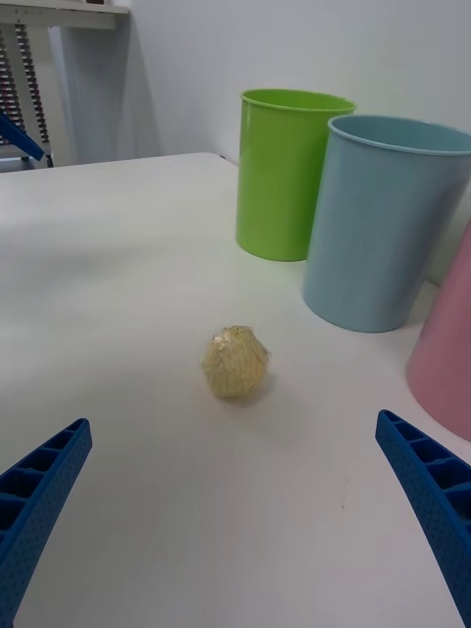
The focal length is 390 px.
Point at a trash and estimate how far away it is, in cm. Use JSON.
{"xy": [236, 362], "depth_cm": 34.6}
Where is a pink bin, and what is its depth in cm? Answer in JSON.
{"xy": [448, 365], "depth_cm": 34.8}
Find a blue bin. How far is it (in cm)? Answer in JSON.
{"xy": [386, 223], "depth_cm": 38.4}
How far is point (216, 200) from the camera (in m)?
0.785
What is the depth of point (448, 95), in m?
0.483
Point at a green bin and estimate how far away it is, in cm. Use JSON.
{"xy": [285, 175], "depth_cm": 52.7}
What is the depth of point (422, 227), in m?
0.384
